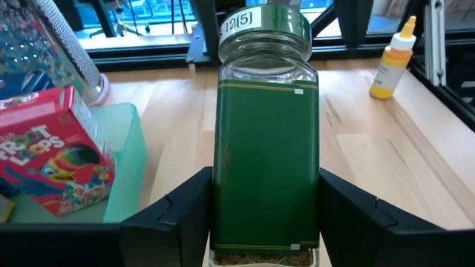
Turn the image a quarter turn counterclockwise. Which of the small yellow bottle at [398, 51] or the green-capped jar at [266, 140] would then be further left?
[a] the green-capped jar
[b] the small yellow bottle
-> b
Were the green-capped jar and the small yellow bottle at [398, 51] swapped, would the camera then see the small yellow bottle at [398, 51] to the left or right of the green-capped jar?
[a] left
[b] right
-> a
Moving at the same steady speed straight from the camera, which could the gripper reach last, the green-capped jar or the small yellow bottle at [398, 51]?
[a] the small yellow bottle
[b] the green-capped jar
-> a
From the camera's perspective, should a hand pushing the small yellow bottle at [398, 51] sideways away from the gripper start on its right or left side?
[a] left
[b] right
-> a
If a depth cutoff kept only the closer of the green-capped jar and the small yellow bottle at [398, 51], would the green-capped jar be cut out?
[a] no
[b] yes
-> a
